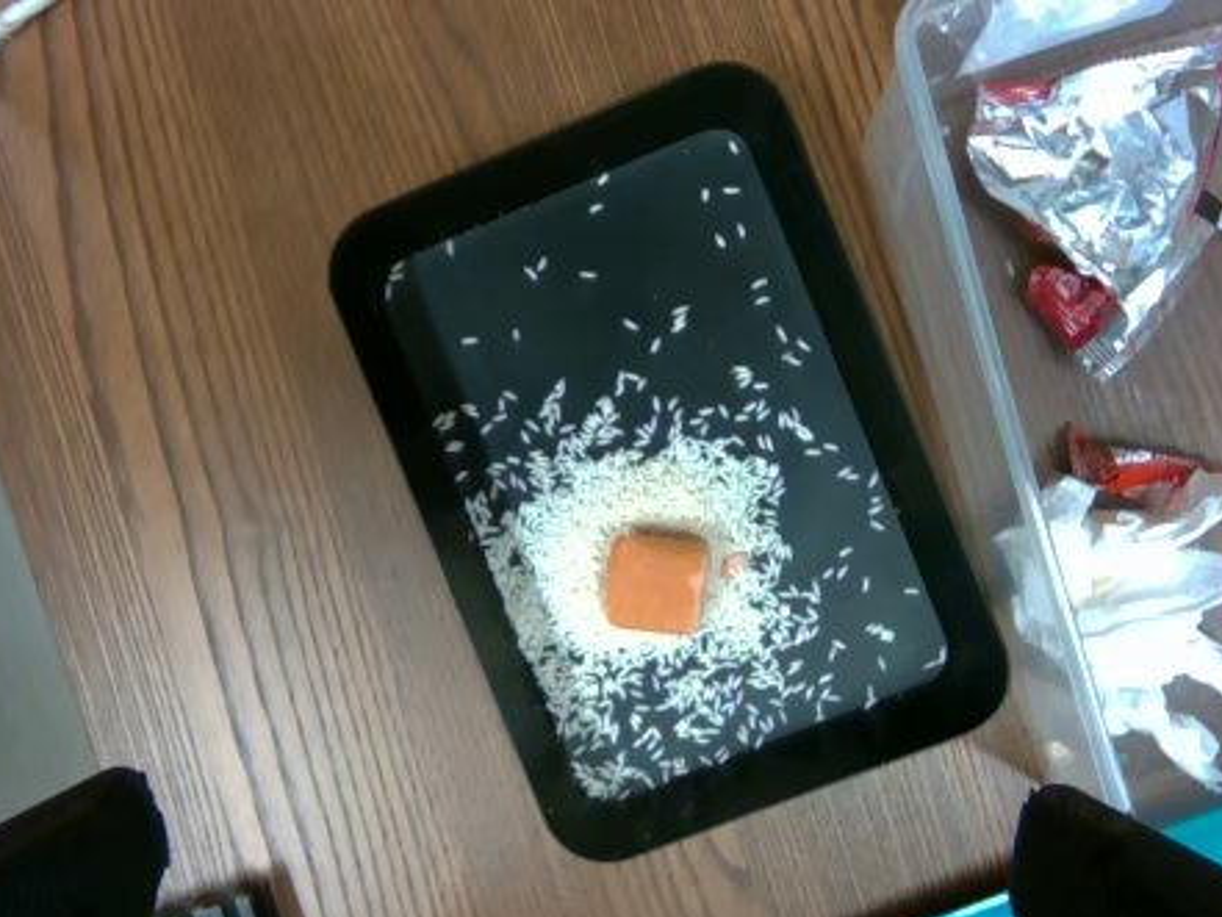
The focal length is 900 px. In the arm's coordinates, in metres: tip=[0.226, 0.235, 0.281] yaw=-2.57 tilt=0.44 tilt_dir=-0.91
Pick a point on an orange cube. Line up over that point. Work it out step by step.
Orange cube: at (658, 569)
Where the gripper would land: (616, 575)
Gap right in the picture ≈ 0.016 m
Gap up in the picture ≈ 0.003 m
Picture right, in the arm's axes = (cos(yaw), sin(yaw)) = (cos(-2.57), sin(-2.57)) = (-0.841, -0.541)
Picture up, in the arm's axes = (-sin(yaw), cos(yaw)) = (0.541, -0.841)
Move = gap right × picture right + gap up × picture up = 0.016 × (-0.841, -0.541) + 0.003 × (0.541, -0.841) = (-0.012, -0.011) m
Target = tip + move = (0.226, 0.235) + (-0.012, -0.011) = (0.214, 0.224) m
Distance to move = √((-0.012)² + (-0.011)²) = 0.016 m
Already lined up (within 0.02 m)? 0.016 < 0.02, so yes
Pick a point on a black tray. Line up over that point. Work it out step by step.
Black tray: at (727, 101)
Where the gripper would land: (616, 575)
Gap right in the picture ≈ 0.043 m
Gap up in the picture ≈ 0.193 m
Picture right, in the arm's axes = (cos(yaw), sin(yaw)) = (cos(-2.57), sin(-2.57)) = (-0.841, -0.541)
Picture up, in the arm's axes = (-sin(yaw), cos(yaw)) = (0.541, -0.841)
Move = gap right × picture right + gap up × picture up = 0.043 × (-0.841, -0.541) + 0.193 × (0.541, -0.841) = (0.068, -0.186) m
Target = tip + move = (0.226, 0.235) + (0.068, -0.186) = (0.294, 0.049) m
Distance to move = √(0.068² + (-0.186)²) = 0.198 m
Already lined up (within 0.02 m)? 0.198 ≥ 0.02, so no
